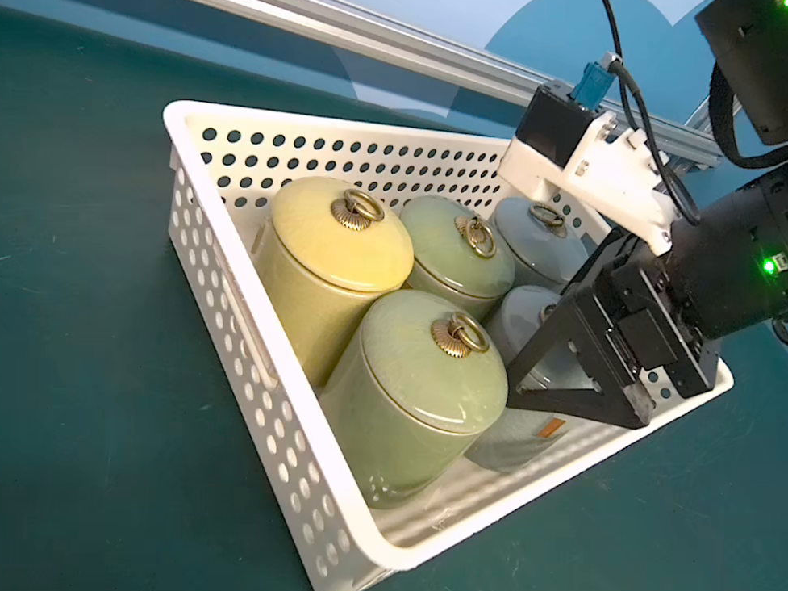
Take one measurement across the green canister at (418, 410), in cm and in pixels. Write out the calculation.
True size: about 7.0 cm
Opposite edges: (350, 341), (462, 454)
Apparent size = sqrt((462 - 350)^2 + (454 - 341)^2) = 159 px
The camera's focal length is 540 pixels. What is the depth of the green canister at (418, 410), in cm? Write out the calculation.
Depth = focal length * true size / apparent size = 540 * 7.0 / 159 = 23.8 cm
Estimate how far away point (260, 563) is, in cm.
24.5
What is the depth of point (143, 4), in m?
0.431
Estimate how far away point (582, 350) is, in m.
0.245
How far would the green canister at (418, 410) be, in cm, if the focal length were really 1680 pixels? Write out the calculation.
Depth = focal length * true size / apparent size = 1680 * 7.0 / 159 = 74.0 cm
